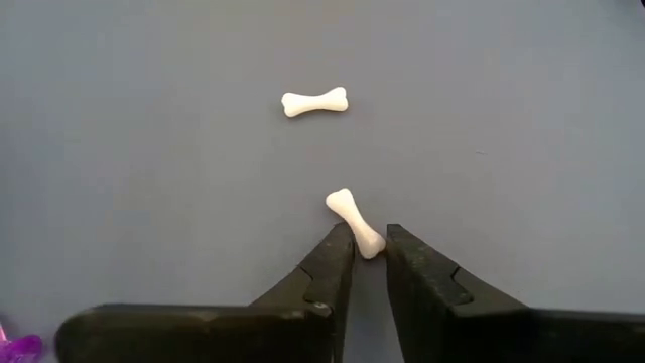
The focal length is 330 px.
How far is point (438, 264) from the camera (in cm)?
7.5
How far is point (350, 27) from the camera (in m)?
0.13
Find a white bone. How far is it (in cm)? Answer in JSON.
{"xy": [354, 221], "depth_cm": 10.1}
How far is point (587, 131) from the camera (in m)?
0.11
